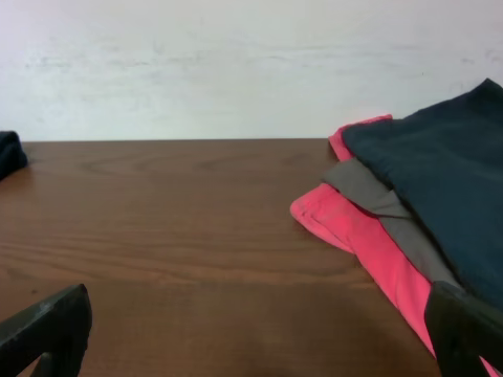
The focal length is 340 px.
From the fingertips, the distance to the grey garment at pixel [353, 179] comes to 35.3 centimetres.
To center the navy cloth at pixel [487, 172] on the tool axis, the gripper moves 23.6 centimetres right and 5.9 centimetres down.
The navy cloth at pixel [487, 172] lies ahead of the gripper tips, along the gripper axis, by 25.1 centimetres.
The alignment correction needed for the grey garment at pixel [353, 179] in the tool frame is 12.0 centimetres right and 9.6 centimetres down.
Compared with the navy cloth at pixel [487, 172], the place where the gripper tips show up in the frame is lower.
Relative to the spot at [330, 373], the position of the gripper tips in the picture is higher.
